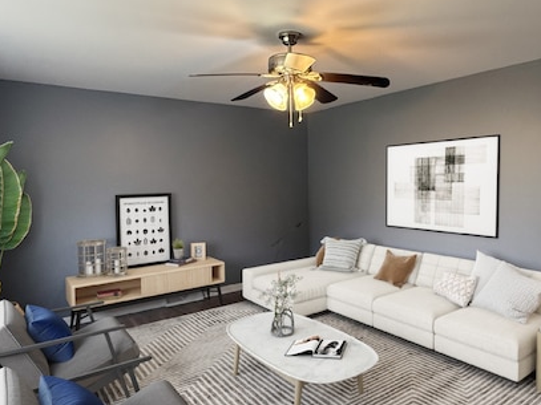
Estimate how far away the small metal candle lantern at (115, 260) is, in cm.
461.7
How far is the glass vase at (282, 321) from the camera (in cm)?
324.0
